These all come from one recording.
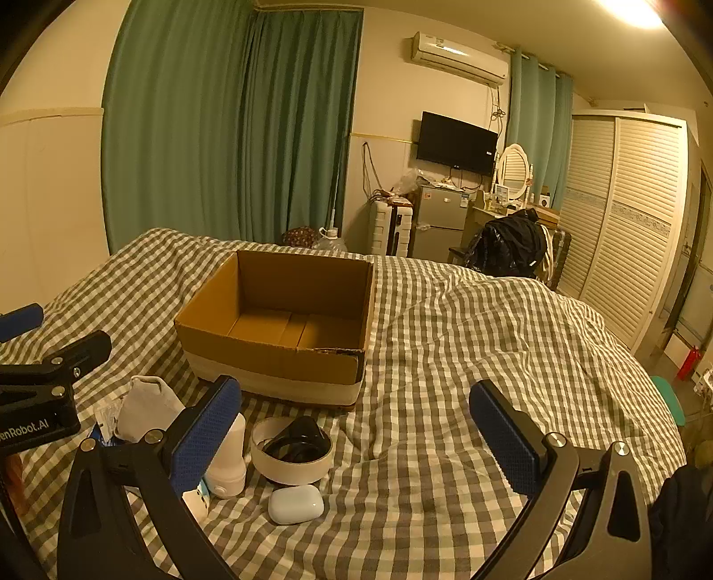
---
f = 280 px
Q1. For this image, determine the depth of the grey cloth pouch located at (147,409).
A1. approximately 16.8 cm

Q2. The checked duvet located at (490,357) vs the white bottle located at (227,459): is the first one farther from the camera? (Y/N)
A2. Y

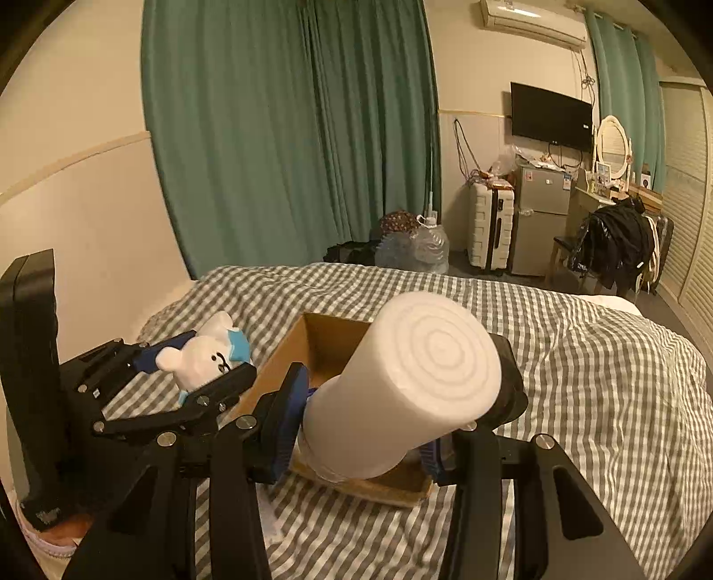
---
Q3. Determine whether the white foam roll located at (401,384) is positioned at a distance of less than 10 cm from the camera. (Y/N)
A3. Y

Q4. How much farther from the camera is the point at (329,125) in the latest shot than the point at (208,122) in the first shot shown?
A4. 59.2 cm

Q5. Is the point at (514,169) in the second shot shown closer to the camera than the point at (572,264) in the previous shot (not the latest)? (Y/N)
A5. Y

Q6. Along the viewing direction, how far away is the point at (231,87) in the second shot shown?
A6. approximately 89.9 cm

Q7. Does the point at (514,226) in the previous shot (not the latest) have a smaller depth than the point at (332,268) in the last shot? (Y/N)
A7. N

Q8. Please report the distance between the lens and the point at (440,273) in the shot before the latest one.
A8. approximately 57.5 cm

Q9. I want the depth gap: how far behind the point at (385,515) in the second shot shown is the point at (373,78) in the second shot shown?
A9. approximately 141.0 cm

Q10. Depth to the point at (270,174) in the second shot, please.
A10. approximately 133.3 cm

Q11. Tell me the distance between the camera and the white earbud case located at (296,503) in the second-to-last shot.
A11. approximately 17.9 cm

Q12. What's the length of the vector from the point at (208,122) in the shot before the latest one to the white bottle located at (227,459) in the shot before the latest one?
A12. approximately 182.7 cm

